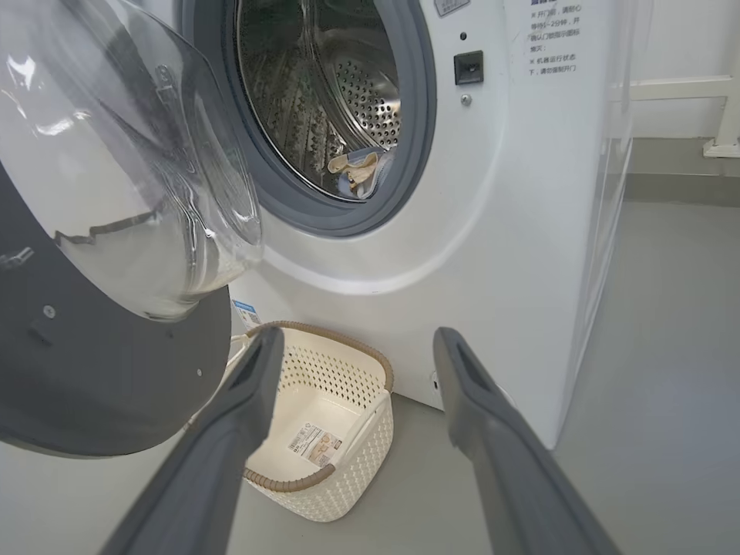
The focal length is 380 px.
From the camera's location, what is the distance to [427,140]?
0.333m

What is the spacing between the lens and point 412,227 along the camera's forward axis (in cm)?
39.3

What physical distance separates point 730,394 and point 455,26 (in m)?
0.554

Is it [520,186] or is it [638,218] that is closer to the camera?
[520,186]

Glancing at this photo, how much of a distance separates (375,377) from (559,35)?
425 millimetres

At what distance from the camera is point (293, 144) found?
56.1cm

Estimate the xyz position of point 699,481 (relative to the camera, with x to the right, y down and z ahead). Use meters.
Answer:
(0.356, 0.220, 0.405)

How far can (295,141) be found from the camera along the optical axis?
1.862ft

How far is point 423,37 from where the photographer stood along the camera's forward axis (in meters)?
0.285

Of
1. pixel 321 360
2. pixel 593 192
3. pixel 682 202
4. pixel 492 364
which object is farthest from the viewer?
pixel 682 202

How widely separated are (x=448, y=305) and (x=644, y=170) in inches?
27.56

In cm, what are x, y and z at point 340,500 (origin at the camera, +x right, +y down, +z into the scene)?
(-3.2, 24.7, 40.9)

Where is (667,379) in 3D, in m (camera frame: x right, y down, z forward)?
(0.402, 0.138, 0.516)

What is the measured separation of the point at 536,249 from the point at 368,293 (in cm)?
20.9

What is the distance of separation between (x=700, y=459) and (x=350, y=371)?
0.428 m

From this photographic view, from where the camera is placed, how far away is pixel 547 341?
363mm

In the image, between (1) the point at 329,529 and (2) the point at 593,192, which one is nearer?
(2) the point at 593,192

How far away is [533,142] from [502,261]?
0.107 meters

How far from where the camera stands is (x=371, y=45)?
60.9cm

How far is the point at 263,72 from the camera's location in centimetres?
52.5

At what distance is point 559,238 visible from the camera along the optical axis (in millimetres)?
302

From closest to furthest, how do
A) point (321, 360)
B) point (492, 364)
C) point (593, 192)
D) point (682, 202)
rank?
point (593, 192)
point (492, 364)
point (321, 360)
point (682, 202)

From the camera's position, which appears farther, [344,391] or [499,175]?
[344,391]
